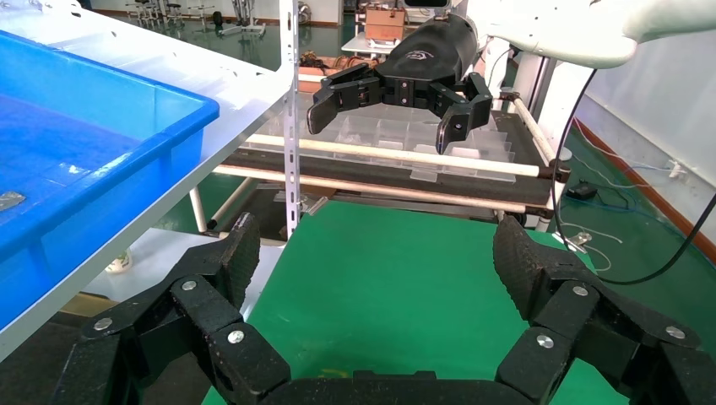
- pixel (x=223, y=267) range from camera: 12.0 centimetres.
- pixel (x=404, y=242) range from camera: 75.7 centimetres.
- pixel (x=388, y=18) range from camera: 300.1 centimetres.
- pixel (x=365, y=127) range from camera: 117.8 centimetres.
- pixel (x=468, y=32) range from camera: 38.5 centimetres.
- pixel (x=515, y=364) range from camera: 7.8 centimetres.
